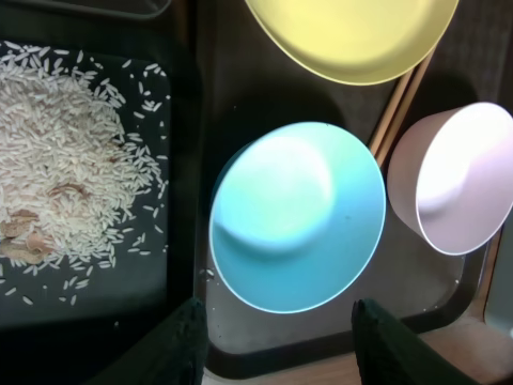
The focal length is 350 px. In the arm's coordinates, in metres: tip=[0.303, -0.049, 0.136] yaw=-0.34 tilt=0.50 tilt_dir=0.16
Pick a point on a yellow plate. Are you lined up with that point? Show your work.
Yellow plate: pixel (358, 41)
Spot straight below the gripper: (185, 208)
Error right in the image: about 0.129 m
Error up in the image: about 0.106 m
Image right, in the arm's axes = (cos(yaw), sin(yaw)) = (cos(-0.34), sin(-0.34)) = (0.943, -0.333)
Image up, in the arm's axes = (-sin(yaw), cos(yaw)) = (0.333, 0.943)
Move = error right * image right + error up * image up = 0.129 * (0.943, -0.333) + 0.106 * (0.333, 0.943) = (0.157, 0.057) m
Target = tip + move = (0.303, -0.049) + (0.157, 0.057) = (0.460, 0.008) m
Length of the move = sqrt(0.157^2 + 0.057^2) = 0.167 m
Lined up (within 0.02 m)? 0.167 >= 0.02, so no
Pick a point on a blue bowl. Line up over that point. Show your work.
Blue bowl: pixel (299, 209)
Spot straight below the gripper: (185, 208)
Error right in the image: about 0.085 m
Error up in the image: about -0.013 m
Image right, in the arm's axes = (cos(yaw), sin(yaw)) = (cos(-0.34), sin(-0.34)) = (0.943, -0.333)
Image up, in the arm's axes = (-sin(yaw), cos(yaw)) = (0.333, 0.943)
Move = error right * image right + error up * image up = 0.085 * (0.943, -0.333) + (-0.013) * (0.333, 0.943) = (0.076, -0.041) m
Target = tip + move = (0.303, -0.049) + (0.076, -0.041) = (0.379, -0.090) m
Length of the move = sqrt(0.076^2 + (-0.041)^2) = 0.086 m
Lined up before moving (within 0.02 m)? 0.086 >= 0.02, so no
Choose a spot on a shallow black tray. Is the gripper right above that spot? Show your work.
Shallow black tray: pixel (50, 353)
Spot straight below the gripper: (185, 208)
Error right in the image: about -0.080 m
Error up in the image: about -0.083 m
Image right, in the arm's axes = (cos(yaw), sin(yaw)) = (cos(-0.34), sin(-0.34)) = (0.943, -0.333)
Image up, in the arm's axes = (-sin(yaw), cos(yaw)) = (0.333, 0.943)
Move = error right * image right + error up * image up = -0.080 * (0.943, -0.333) + (-0.083) * (0.333, 0.943) = (-0.103, -0.052) m
Target = tip + move = (0.303, -0.049) + (-0.103, -0.052) = (0.200, -0.101) m
Length of the move = sqrt((-0.103)^2 + (-0.052)^2) = 0.115 m
Lined up (within 0.02 m)? 0.115 >= 0.02, so no
